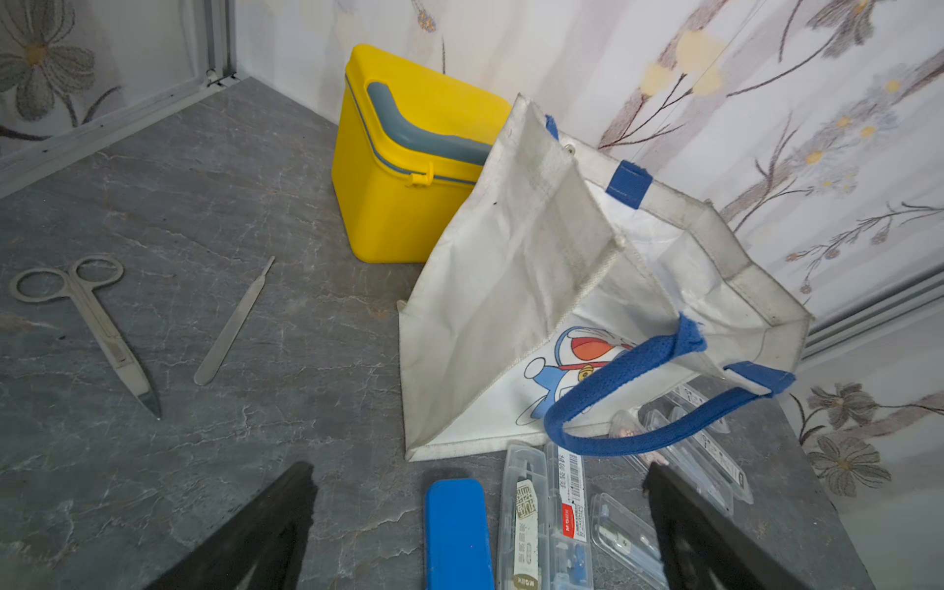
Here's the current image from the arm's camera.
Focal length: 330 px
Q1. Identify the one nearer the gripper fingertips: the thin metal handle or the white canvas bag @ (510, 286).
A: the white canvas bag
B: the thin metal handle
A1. A: the white canvas bag

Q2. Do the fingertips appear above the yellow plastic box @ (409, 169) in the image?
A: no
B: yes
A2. A: no

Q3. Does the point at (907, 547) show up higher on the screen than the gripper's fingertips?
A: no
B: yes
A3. A: no

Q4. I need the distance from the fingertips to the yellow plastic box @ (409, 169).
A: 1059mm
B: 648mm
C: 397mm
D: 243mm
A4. D: 243mm

